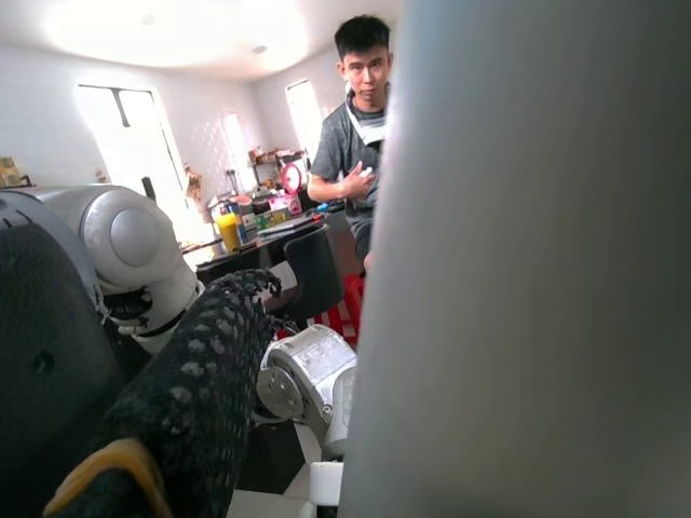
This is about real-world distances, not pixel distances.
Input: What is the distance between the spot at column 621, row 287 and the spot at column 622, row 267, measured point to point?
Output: Around 0.3 centimeters
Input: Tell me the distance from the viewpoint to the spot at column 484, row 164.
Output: Around 9.9 centimeters
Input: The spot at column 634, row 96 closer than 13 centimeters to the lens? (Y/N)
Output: Y
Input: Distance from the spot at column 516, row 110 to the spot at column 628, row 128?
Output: Around 2.2 centimeters
